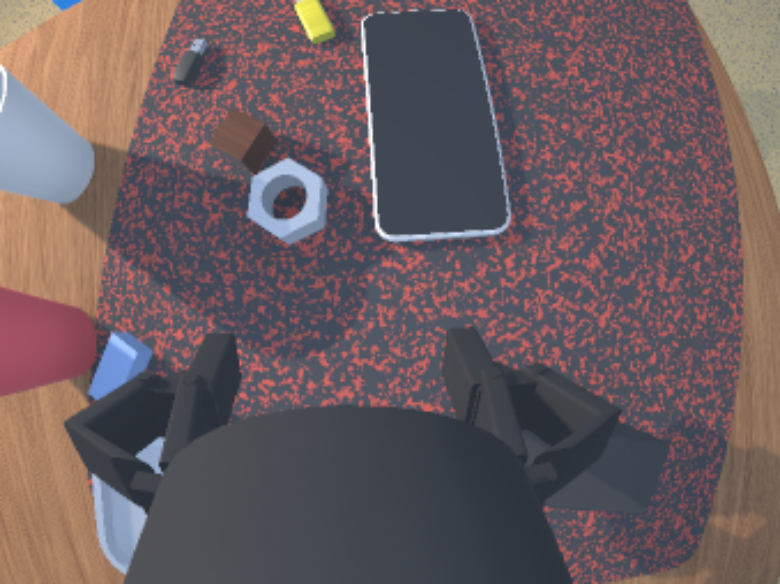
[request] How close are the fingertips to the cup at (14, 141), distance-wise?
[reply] Approximately 0.213 m
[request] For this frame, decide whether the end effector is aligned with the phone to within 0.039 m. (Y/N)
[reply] N
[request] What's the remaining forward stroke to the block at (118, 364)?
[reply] Approximately 0.058 m
